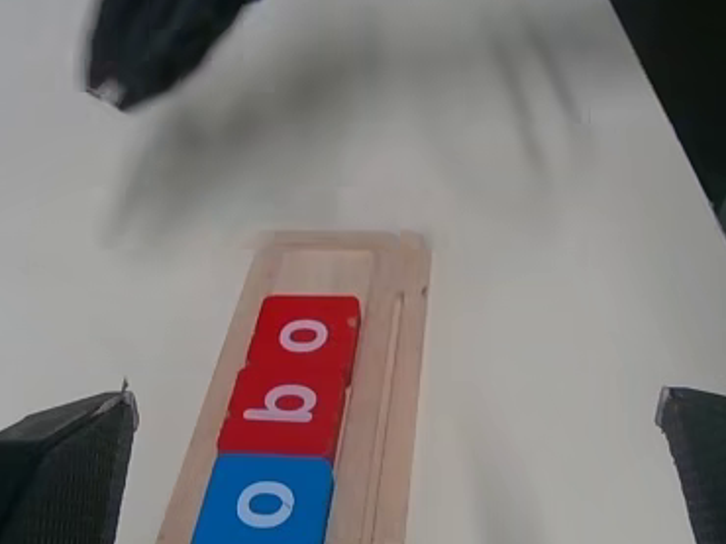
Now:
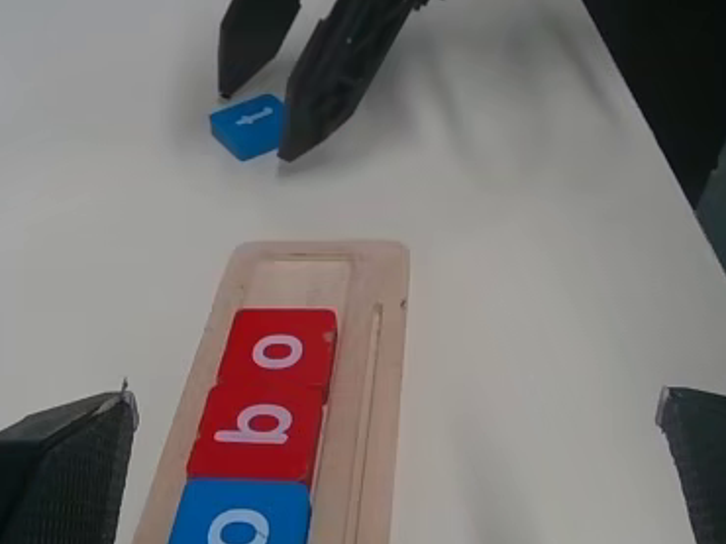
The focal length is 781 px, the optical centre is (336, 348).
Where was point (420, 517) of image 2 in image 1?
[437, 492]
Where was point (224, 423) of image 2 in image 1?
[253, 402]
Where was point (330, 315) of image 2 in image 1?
[354, 302]
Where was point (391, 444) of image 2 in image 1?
[410, 424]
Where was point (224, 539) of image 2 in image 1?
[252, 508]
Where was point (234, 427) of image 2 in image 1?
[262, 405]
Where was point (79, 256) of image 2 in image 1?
[115, 245]
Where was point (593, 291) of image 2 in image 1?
[607, 280]
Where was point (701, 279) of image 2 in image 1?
[713, 269]
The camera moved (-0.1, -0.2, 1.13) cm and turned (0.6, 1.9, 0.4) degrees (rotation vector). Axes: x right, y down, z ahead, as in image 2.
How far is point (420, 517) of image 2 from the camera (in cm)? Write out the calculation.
Same point in image 1: (437, 492)
Lens distortion: small
Without the rotation = (437, 492) rotated by (-0.6, -1.9, -0.4) degrees = (412, 499)
Disparity in y = 499 − 517 = -18 px
Pixels from centre = 499 − 348 = 151 px
Depth = (focal length × move down − pixels from centre × move ahead) ÷ disparity = (781 × (-0.2) − 151 × 1.13) ÷ (-18) = (-156.2 − 170.63) ÷ (-18) = -326.83 ÷ (-18) = 18.2 cm
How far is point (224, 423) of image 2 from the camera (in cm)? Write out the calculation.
Same point in image 1: (253, 402)
Lens distortion: small
Without the rotation = (253, 402) rotated by (-0.6, -1.9, -0.4) degrees = (227, 411)
Disparity in y = 411 − 423 = -12 px
Pixels from centre = 411 − 348 = 63 px
Depth = (focal length × move down − pixels from centre × move ahead) ÷ disparity = (781 × (-0.2) − 63 × 1.13) ÷ (-12) = (-156.2 − 71.19) ÷ (-12) = -227.39 ÷ (-12) = 18.9 cm
